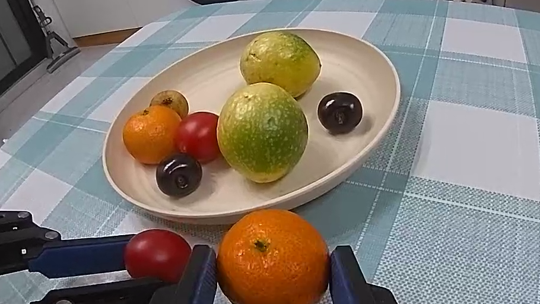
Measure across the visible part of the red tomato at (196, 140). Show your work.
Real size ≈ 2.9 cm
Opposite edges: (195, 112), (198, 161)
Size in the image = sqrt((198 - 195)^2 + (161 - 112)^2) = 49 px
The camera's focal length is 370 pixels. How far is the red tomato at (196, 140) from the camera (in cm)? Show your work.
Depth = focal length * real size / size in the image = 370 * 2.9 / 49 = 21.9 cm
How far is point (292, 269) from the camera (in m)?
0.111
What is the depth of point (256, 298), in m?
0.111
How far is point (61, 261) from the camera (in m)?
0.149
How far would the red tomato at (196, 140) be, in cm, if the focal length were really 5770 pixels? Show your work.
Depth = focal length * real size / size in the image = 5770 * 2.9 / 49 = 341.5 cm
